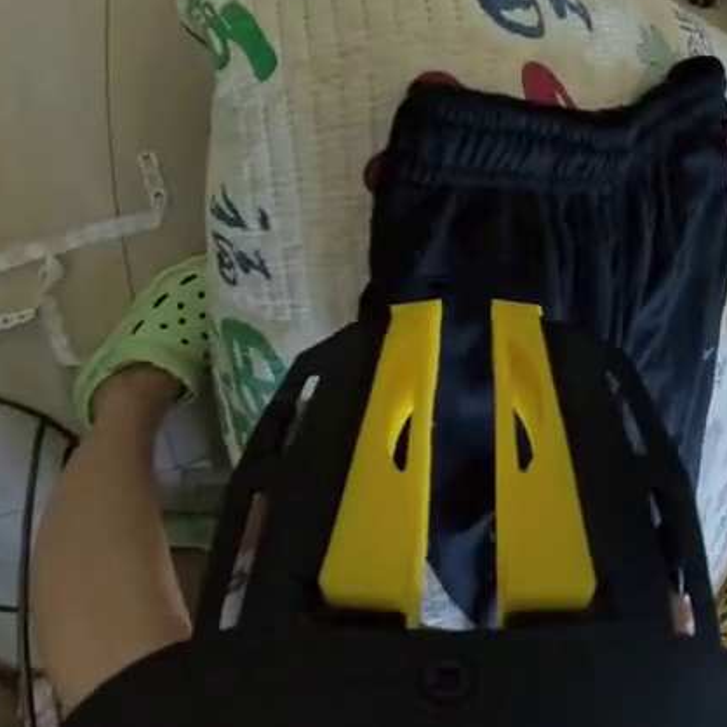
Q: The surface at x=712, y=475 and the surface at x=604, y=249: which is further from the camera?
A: surface at x=712, y=475
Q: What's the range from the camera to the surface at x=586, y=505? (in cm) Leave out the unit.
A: 7.0
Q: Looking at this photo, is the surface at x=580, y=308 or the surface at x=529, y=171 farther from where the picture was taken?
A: surface at x=580, y=308
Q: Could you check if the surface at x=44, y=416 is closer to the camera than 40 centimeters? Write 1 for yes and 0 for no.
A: 0
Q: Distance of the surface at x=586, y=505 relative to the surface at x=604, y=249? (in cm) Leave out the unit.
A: 18.5
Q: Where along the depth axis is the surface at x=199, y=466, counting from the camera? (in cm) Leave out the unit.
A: 63.3
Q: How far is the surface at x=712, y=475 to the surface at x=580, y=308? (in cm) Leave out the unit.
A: 56.4
